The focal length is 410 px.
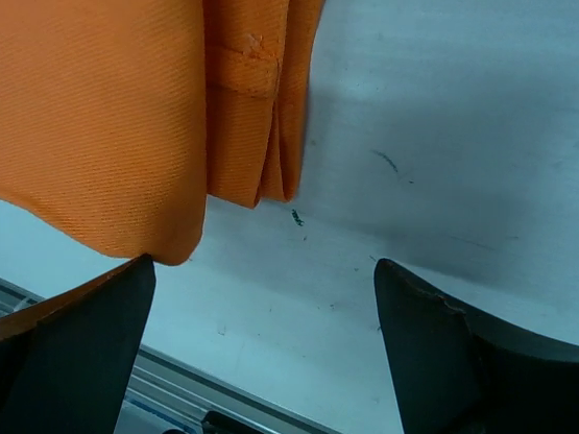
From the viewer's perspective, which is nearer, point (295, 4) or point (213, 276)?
point (295, 4)

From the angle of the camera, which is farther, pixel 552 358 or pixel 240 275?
pixel 240 275

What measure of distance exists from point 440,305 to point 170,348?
0.731 feet

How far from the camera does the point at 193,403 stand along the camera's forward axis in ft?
1.032

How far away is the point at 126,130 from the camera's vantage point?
0.122 metres

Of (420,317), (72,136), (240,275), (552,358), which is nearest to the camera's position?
(552,358)

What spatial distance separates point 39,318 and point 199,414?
10.68 inches

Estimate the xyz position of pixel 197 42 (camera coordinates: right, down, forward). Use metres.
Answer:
(-0.024, -0.045, 0.104)

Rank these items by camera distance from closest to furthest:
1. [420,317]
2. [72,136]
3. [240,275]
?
1. [420,317]
2. [72,136]
3. [240,275]

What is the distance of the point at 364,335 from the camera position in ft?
0.617

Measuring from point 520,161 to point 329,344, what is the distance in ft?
0.409

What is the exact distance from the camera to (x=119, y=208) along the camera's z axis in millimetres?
134

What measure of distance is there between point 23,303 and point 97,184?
0.936ft

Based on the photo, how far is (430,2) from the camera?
10.6 cm

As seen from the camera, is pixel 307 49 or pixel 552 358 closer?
pixel 552 358

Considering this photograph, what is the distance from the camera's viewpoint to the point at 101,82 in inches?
4.61

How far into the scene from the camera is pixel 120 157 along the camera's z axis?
12.6 cm

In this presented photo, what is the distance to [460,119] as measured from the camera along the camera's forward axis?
11.9 cm

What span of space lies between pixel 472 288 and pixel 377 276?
3.5 cm

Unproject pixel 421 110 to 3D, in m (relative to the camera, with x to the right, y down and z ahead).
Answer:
(0.039, -0.032, 0.122)

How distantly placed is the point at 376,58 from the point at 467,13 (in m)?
0.026

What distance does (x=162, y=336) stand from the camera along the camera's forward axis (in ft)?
0.882

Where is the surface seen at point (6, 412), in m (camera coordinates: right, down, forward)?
(-0.049, 0.034, 0.068)
